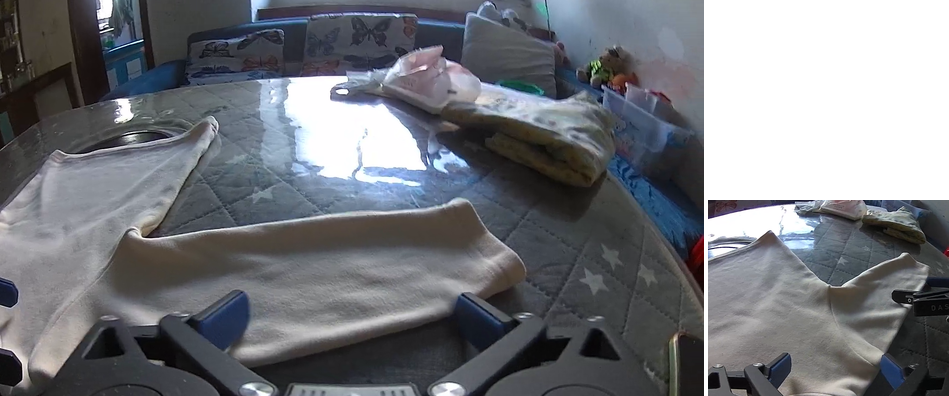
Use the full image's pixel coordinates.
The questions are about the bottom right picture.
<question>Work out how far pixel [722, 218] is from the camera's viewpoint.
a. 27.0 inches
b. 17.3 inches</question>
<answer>b.</answer>
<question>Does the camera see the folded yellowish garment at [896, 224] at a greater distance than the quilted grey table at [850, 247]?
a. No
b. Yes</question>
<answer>b.</answer>
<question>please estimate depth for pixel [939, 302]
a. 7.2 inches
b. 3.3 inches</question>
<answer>a.</answer>
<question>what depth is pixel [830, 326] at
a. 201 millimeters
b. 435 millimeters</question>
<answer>a.</answer>
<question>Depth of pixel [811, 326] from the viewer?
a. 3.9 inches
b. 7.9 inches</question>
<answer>b.</answer>
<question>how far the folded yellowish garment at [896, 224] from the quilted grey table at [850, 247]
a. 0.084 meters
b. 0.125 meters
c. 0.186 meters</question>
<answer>c.</answer>
